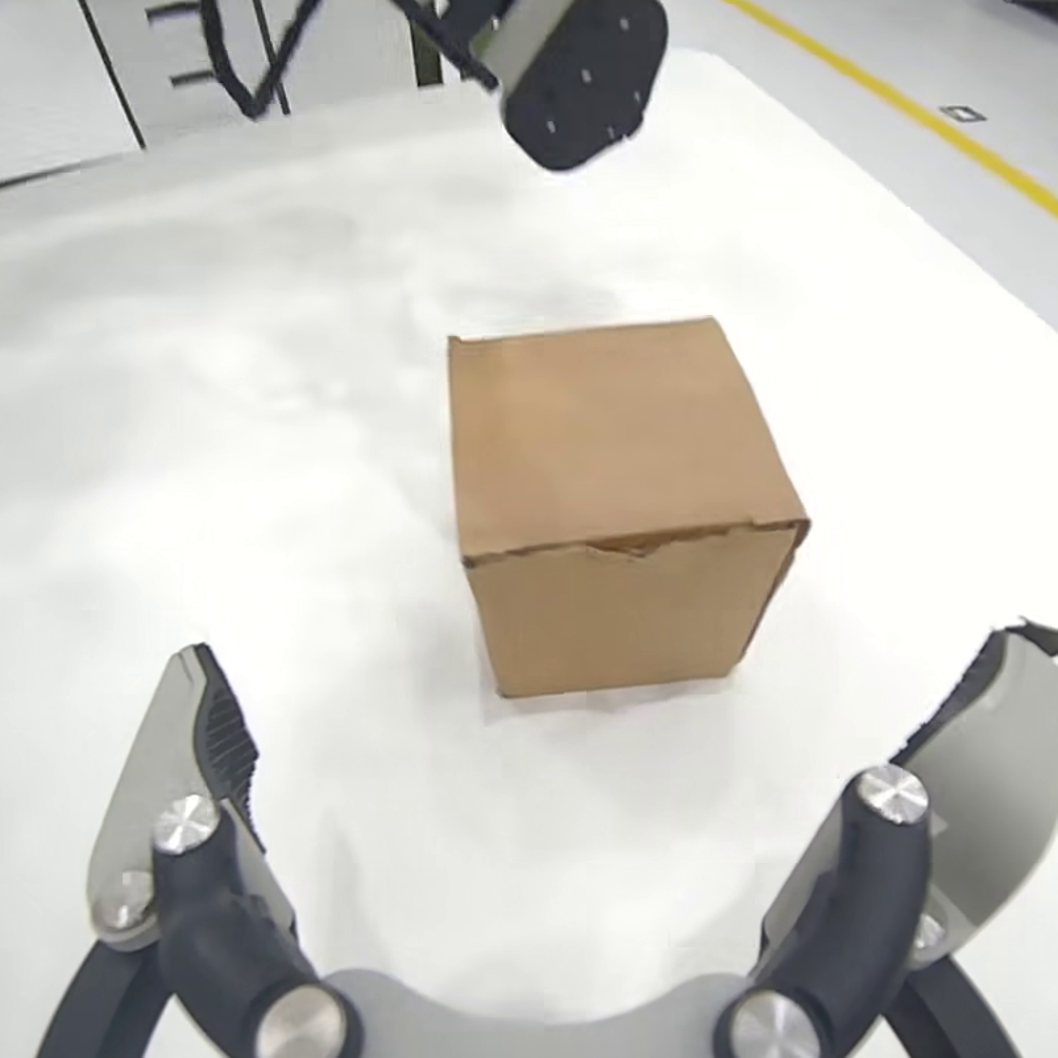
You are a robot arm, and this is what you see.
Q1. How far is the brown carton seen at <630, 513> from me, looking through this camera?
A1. In this image, the depth of the brown carton seen at <630, 513> is roughly 150 millimeters.

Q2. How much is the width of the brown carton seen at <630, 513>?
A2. To fit around the brown carton seen at <630, 513>, the fingers should spread 81 millimeters.

